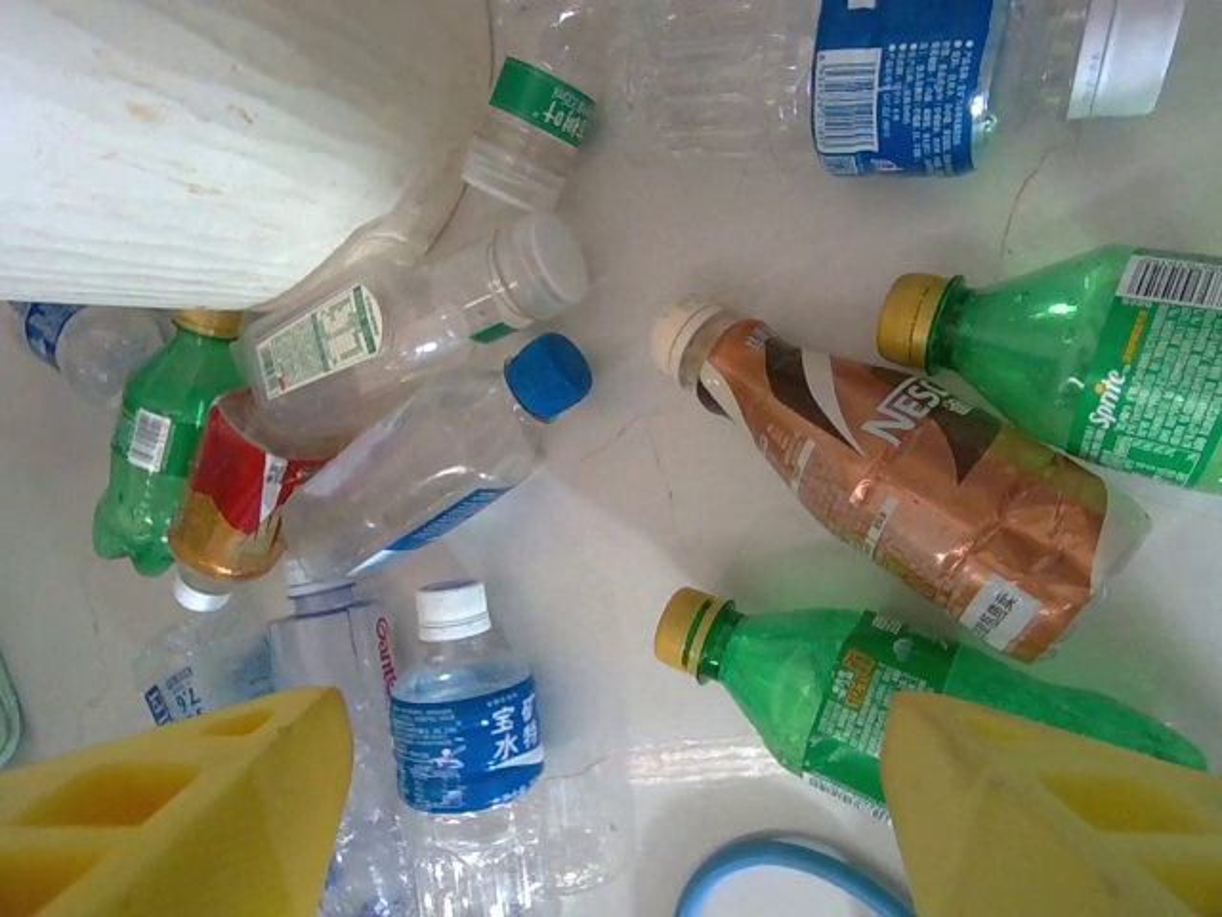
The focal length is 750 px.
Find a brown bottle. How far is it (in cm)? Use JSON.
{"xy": [917, 478], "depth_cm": 21.0}
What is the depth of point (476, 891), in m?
0.36
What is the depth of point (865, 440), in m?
0.22
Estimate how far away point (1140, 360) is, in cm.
18.4
